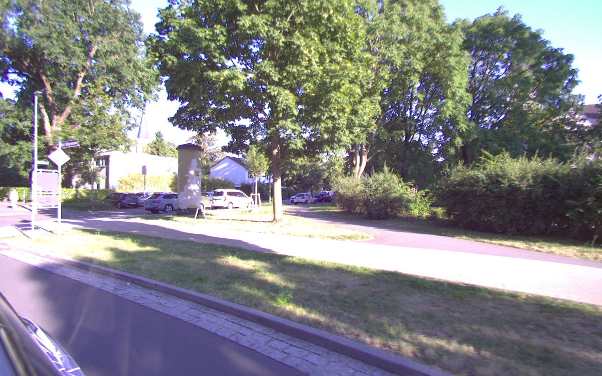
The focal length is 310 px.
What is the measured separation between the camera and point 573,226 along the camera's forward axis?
8860 mm

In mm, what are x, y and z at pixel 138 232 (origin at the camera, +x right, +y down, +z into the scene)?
(-5634, 1596, 11164)

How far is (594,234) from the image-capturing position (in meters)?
8.41

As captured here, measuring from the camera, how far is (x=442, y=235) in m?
10.3

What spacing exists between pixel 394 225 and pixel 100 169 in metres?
39.1

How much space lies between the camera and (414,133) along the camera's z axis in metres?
36.8

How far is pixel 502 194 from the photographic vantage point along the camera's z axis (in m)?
9.74

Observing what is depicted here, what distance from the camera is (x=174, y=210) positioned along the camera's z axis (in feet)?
74.8

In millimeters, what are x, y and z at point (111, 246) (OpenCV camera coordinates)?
(-5065, 1595, 8588)

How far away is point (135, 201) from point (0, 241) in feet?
64.6

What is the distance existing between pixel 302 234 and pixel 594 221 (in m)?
7.74

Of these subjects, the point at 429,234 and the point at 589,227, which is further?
the point at 429,234

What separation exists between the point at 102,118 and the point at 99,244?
21064 mm

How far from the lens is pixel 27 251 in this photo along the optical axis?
838 cm

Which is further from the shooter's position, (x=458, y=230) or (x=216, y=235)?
(x=458, y=230)

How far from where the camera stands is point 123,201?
28362mm

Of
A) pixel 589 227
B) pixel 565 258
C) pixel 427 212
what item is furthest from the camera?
pixel 427 212

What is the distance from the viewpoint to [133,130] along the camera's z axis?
38.7 metres

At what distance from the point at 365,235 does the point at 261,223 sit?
4.72m

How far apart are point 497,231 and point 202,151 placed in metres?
15.8

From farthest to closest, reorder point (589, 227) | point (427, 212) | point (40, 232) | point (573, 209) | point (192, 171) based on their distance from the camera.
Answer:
point (192, 171), point (427, 212), point (40, 232), point (573, 209), point (589, 227)

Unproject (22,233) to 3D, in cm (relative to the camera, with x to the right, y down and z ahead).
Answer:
(-1057, 174, 1207)

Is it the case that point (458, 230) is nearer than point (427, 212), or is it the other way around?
point (458, 230)
